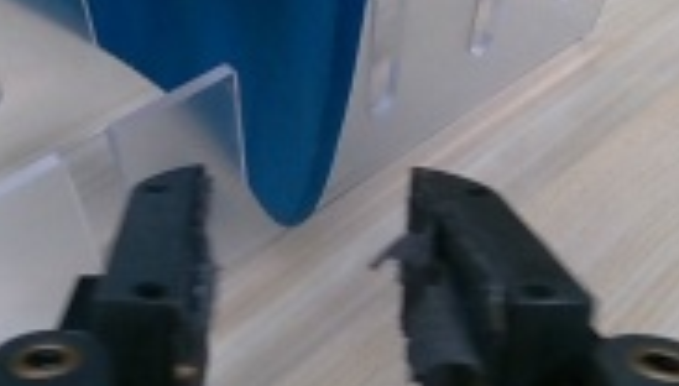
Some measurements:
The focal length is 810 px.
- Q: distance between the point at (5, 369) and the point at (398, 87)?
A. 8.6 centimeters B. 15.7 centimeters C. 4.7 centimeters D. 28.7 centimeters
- B
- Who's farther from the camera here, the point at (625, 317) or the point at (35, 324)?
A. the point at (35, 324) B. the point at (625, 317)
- B
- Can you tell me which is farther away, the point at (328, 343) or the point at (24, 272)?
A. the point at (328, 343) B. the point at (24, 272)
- A
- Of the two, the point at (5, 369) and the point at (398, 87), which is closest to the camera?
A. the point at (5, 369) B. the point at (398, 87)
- A
